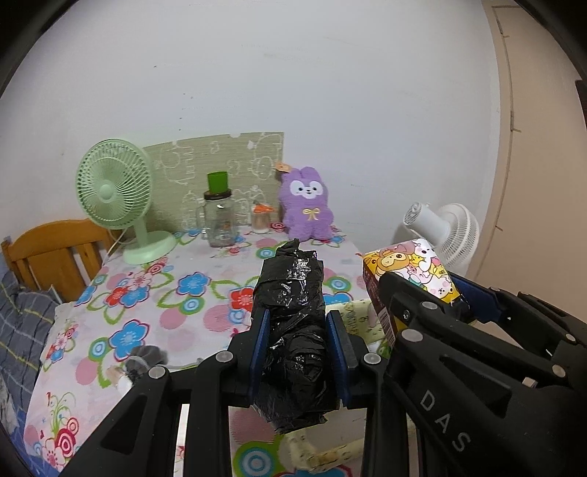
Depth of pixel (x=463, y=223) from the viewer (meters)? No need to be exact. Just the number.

0.58

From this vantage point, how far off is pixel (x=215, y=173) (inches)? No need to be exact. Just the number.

20

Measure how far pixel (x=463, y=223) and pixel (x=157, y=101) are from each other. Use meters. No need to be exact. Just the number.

1.01

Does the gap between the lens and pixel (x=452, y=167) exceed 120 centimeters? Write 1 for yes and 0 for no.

0

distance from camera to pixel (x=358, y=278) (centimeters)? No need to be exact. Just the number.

46

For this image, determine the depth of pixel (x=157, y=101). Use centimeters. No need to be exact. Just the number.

44

